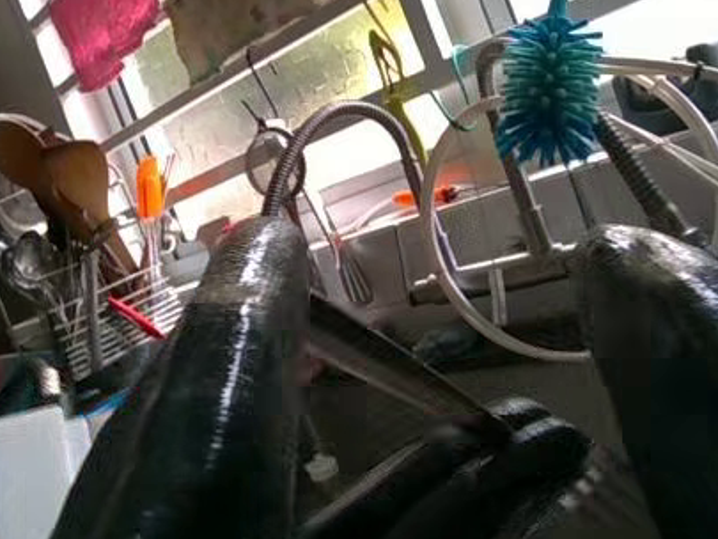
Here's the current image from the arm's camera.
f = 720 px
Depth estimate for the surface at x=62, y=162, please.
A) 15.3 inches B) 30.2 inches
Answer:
B)
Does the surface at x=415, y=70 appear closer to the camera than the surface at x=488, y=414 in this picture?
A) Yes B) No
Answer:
B)
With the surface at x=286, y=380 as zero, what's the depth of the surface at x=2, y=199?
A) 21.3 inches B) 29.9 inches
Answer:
B)
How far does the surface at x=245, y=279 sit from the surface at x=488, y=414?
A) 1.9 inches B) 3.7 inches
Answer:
B)
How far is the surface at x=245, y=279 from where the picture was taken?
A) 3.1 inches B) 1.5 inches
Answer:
A)
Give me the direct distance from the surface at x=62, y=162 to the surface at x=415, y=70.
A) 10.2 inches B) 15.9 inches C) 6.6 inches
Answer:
B)
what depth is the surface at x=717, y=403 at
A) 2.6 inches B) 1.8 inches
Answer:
A)
